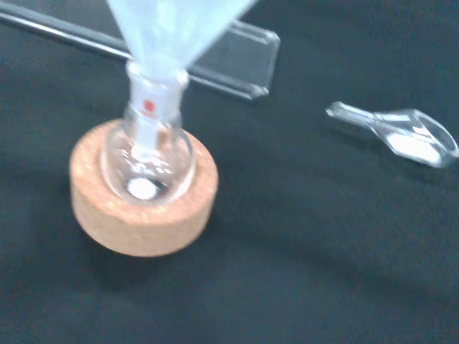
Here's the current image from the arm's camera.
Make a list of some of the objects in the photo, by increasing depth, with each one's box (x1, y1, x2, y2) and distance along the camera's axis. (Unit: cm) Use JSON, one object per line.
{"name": "round cork stand", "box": [70, 120, 218, 257], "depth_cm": 21.7}
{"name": "glass round-bottom flask", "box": [100, 62, 195, 206], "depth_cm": 21.8}
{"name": "translucent plastic funnel", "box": [326, 102, 459, 168], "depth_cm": 34.8}
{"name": "clear plastic tray", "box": [0, 0, 280, 100], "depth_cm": 37.8}

